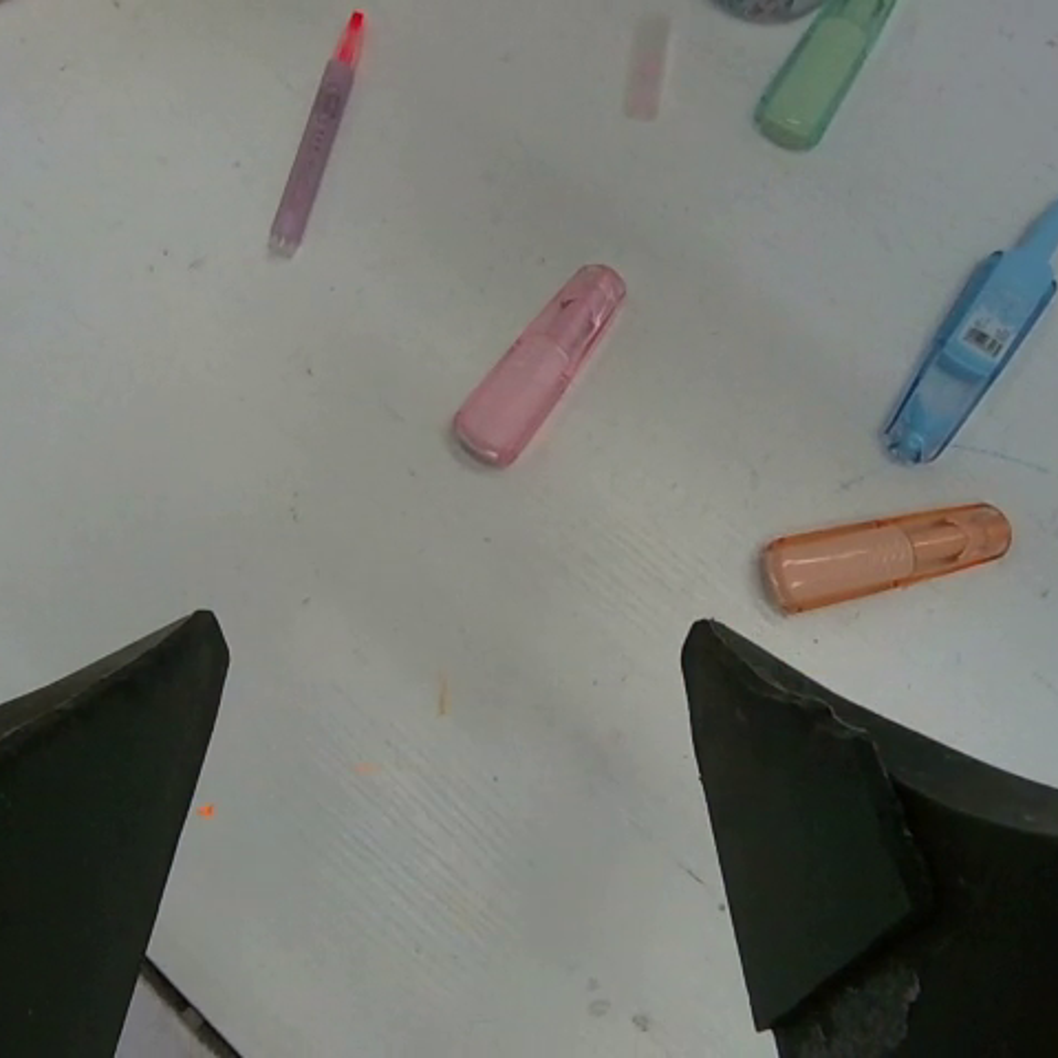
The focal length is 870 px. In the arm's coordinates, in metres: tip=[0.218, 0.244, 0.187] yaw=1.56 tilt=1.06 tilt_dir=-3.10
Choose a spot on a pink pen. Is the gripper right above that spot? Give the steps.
Pink pen: at (510, 406)
Where the gripper would land: (514, 667)
Gap right in the image ≈ -0.001 m
Gap up in the image ≈ 0.093 m
Image right, in the arm's axes = (cos(yaw), sin(yaw)) = (cos(1.56), sin(1.56)) = (0.011, 1.000)
Image up, in the arm's axes = (-sin(yaw), cos(yaw)) = (-1.000, 0.011)
Move = gap right × image right + gap up × image up = -0.001 × (0.011, 1.000) + 0.093 × (-1.000, 0.011) = (-0.093, 0.000) m
New position = tip + move = (0.218, 0.244) + (-0.093, 0.000) = (0.125, 0.244) m
Length of the move = √((-0.093)² + 0.000²) = 0.093 m
Lined up (within 0.02 m)? 0.093 ≥ 0.02, so no
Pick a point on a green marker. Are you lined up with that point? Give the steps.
Green marker: at (807, 89)
Where the gripper would land: (514, 667)
Gap right in the image ≈ 0.111 m
Gap up in the image ≈ 0.215 m
Image right, in the arm's axes = (cos(yaw), sin(yaw)) = (cos(1.56), sin(1.56)) = (0.011, 1.000)
Image up, in the arm's axes = (-sin(yaw), cos(yaw)) = (-1.000, 0.011)
Move = gap right × image right + gap up × image up = 0.111 × (0.011, 1.000) + 0.215 × (-1.000, 0.011) = (-0.214, 0.113) m
New position = tip + move = (0.218, 0.244) + (-0.214, 0.113) = (0.004, 0.357) m
Length of the move = √((-0.214)² + 0.113²) = 0.242 m
Lined up (within 0.02 m)? 0.242 ≥ 0.02, so no
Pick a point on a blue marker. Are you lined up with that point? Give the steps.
Blue marker: at (1008, 292)
Where the gripper would land: (514, 667)
Gap right in the image ≈ 0.177 m
Gap up in the image ≈ 0.133 m
Image right, in the arm's axes = (cos(yaw), sin(yaw)) = (cos(1.56), sin(1.56)) = (0.011, 1.000)
Image up, in the arm's axes = (-sin(yaw), cos(yaw)) = (-1.000, 0.011)
Move = gap right × image right + gap up × image up = 0.177 × (0.011, 1.000) + 0.133 × (-1.000, 0.011) = (-0.131, 0.178) m
New position = tip + move = (0.218, 0.244) + (-0.131, 0.178) = (0.087, 0.422) m
Length of the move = √((-0.131)² + 0.178²) = 0.221 m
Lined up (within 0.02 m)? 0.221 ≥ 0.02, so no
